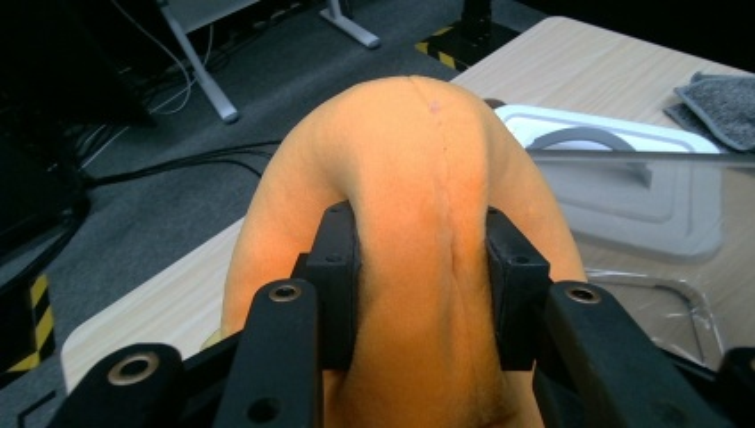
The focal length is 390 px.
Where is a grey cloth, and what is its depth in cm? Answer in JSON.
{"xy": [714, 113], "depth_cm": 40.3}
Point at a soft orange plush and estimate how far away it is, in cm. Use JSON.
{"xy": [405, 147], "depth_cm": 9.0}
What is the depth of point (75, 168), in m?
1.521
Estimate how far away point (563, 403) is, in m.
0.069
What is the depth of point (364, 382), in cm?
8.4
